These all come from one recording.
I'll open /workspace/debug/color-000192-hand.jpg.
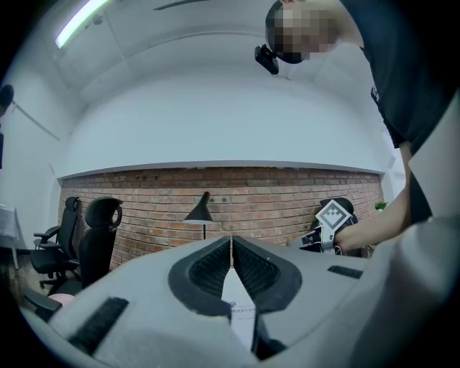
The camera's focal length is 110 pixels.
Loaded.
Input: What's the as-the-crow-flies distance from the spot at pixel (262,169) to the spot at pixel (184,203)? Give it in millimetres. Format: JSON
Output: {"value_mm": 621}
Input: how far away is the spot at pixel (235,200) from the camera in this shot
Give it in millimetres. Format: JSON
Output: {"value_mm": 737}
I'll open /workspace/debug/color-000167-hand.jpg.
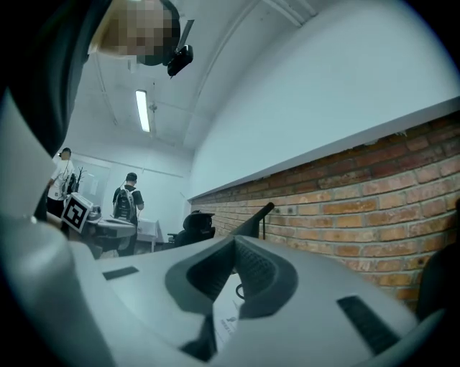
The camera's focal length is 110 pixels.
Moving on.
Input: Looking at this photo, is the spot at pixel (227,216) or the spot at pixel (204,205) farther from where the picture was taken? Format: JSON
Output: {"value": "spot at pixel (204,205)"}
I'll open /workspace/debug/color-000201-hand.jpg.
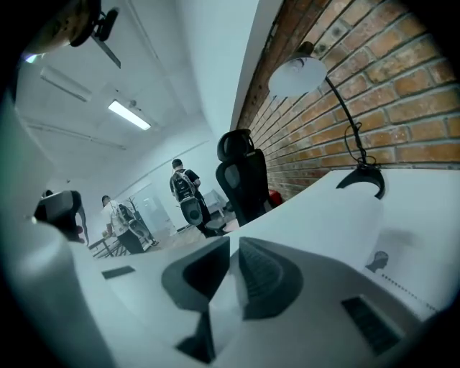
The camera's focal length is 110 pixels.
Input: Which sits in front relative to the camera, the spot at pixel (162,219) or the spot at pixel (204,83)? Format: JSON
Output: {"value": "spot at pixel (204,83)"}
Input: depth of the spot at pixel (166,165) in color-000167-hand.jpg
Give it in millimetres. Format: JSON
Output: {"value_mm": 3072}
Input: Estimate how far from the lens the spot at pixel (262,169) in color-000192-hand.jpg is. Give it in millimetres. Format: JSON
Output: {"value_mm": 812}
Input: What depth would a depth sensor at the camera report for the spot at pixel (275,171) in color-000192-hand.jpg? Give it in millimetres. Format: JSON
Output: {"value_mm": 811}
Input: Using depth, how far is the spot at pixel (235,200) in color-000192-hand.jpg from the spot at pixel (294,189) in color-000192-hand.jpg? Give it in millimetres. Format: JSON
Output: {"value_mm": 480}
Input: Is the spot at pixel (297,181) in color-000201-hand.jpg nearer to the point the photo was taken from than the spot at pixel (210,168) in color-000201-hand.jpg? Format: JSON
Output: {"value": true}
